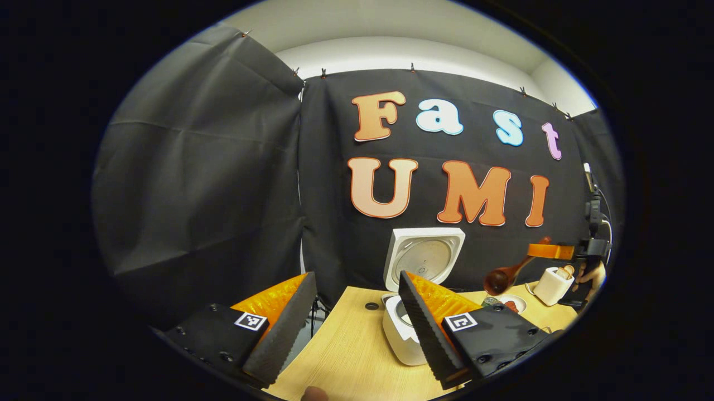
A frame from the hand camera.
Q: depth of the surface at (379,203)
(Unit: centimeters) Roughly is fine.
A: Approximately 81 cm
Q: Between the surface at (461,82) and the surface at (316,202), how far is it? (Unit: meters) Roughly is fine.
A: Approximately 1.12 m
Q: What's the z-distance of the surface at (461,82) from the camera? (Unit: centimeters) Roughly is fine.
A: Approximately 63 cm
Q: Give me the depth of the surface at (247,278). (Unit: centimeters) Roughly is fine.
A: Approximately 56 cm
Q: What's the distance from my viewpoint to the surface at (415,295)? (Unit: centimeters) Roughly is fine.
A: Approximately 10 cm
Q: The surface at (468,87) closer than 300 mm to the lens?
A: Nope
